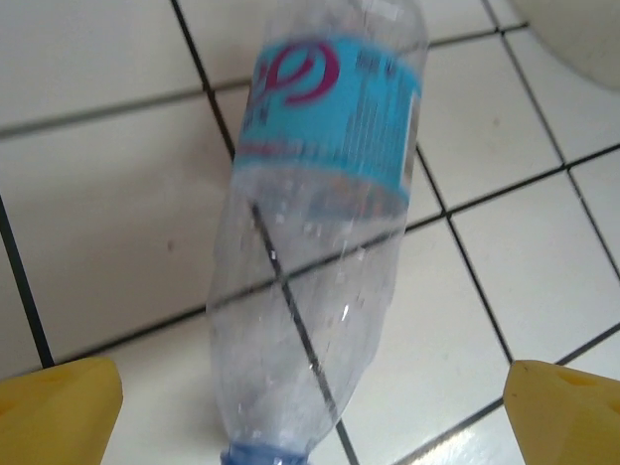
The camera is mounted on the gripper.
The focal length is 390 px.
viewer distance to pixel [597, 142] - 26 cm
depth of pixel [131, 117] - 18 cm
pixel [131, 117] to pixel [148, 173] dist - 3 cm
